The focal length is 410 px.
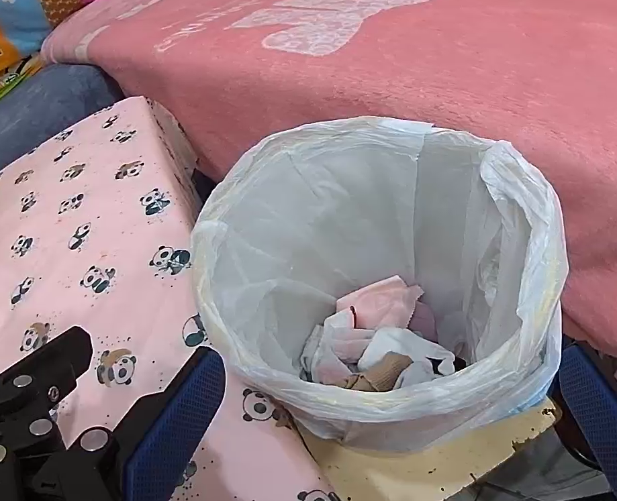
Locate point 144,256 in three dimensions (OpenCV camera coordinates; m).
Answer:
(-0.133, 0.005, 0.316)

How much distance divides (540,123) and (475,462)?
34.0 cm

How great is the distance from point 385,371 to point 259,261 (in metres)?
0.153

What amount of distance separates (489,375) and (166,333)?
19.9 centimetres

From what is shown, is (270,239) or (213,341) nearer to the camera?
(213,341)

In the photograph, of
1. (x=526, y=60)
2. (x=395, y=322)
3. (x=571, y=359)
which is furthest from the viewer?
(x=395, y=322)

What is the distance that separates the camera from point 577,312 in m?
0.306

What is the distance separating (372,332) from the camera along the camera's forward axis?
1.340 ft

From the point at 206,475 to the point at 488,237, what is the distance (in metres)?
0.266

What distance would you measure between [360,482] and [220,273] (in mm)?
271

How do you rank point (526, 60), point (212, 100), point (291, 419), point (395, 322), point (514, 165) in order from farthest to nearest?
1. point (212, 100)
2. point (395, 322)
3. point (526, 60)
4. point (514, 165)
5. point (291, 419)

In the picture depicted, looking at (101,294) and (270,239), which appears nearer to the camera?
(101,294)

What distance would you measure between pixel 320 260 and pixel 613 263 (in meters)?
0.277

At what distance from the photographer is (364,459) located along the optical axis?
40.0 centimetres

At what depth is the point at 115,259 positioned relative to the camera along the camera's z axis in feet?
1.053

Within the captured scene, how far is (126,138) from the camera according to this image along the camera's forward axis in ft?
1.505

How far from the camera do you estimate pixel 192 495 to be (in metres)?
0.191

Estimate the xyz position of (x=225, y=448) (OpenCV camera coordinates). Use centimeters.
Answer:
(-4.9, 10.6, 20.6)

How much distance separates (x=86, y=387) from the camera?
0.813 ft

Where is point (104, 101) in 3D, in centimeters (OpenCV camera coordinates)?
(-44.9, -30.4, 77.3)

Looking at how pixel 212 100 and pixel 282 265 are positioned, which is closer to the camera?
pixel 282 265

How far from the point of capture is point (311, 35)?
43.5cm

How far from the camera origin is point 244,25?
50.2 centimetres
